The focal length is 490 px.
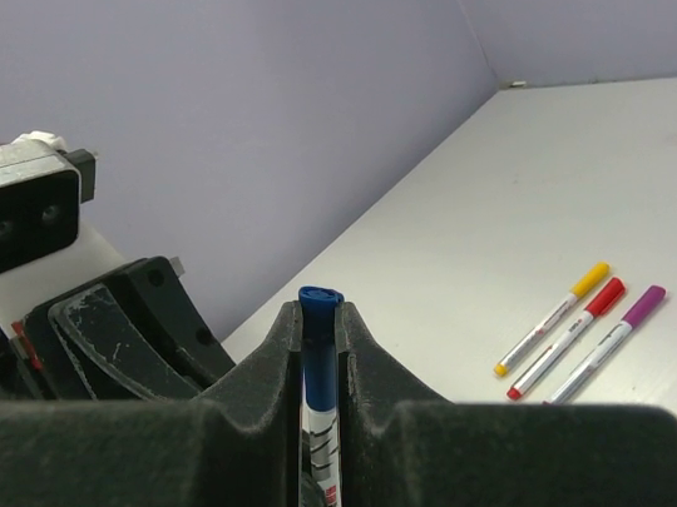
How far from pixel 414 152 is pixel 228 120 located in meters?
0.334

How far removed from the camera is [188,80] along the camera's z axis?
2.262 ft

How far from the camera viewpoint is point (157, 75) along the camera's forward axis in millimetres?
670

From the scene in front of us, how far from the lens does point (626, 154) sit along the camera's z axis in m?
0.556

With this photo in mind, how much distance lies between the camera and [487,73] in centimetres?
90.6

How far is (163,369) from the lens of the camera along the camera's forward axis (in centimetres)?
17.9

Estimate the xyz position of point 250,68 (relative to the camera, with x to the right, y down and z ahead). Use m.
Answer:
(-0.130, -0.273, 0.722)

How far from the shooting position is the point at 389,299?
601 mm

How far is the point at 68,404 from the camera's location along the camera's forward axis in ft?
0.115

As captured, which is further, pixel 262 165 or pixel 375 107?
pixel 375 107

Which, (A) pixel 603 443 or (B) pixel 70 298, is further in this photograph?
(B) pixel 70 298

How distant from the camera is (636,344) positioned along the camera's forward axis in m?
0.382

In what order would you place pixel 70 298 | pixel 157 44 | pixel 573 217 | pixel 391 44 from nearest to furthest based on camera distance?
1. pixel 70 298
2. pixel 573 217
3. pixel 157 44
4. pixel 391 44

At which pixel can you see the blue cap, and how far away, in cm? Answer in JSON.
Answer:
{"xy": [319, 331], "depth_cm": 14.2}

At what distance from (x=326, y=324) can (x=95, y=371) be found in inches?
3.55

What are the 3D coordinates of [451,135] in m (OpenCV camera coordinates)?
(0.193, -0.201, 0.848)

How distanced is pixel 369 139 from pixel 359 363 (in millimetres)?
771

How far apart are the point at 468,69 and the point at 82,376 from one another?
86.8 centimetres
